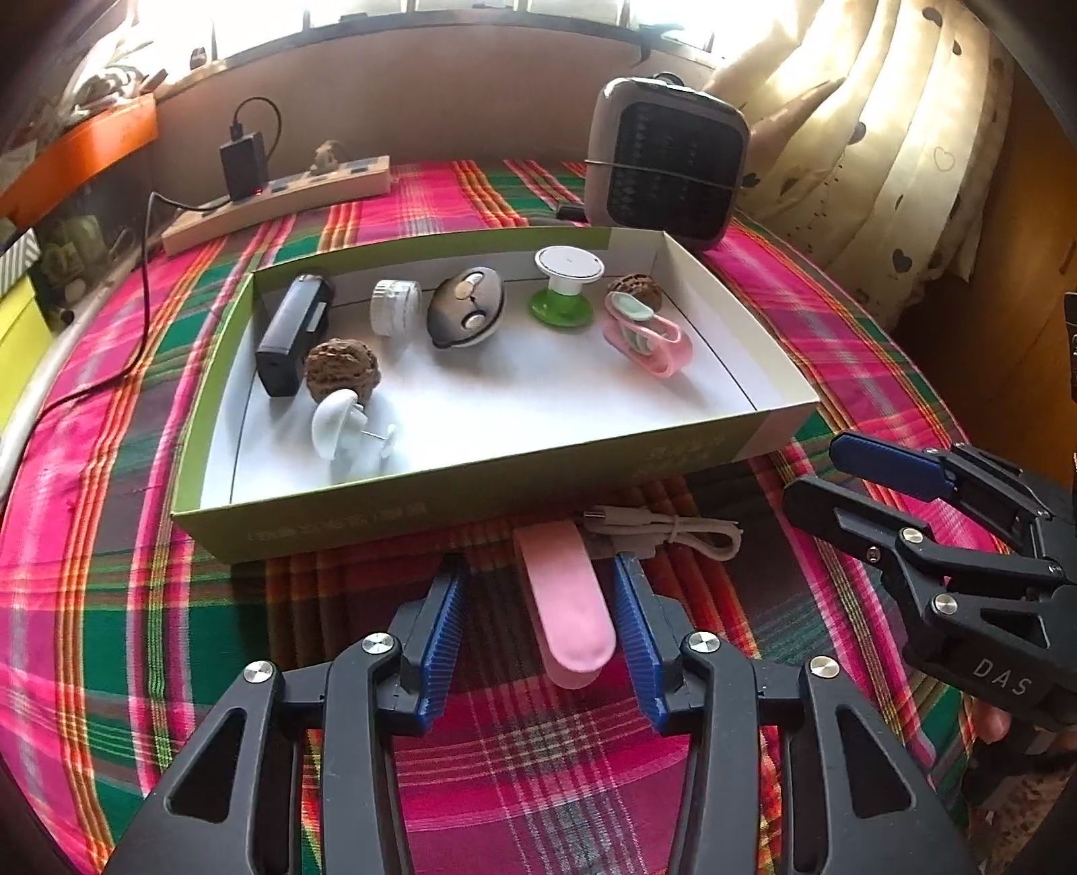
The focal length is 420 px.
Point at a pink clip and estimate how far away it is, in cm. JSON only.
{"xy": [566, 606], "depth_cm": 10.3}
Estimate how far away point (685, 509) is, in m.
0.150
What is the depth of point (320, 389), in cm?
14.4
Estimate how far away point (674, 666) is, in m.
0.072
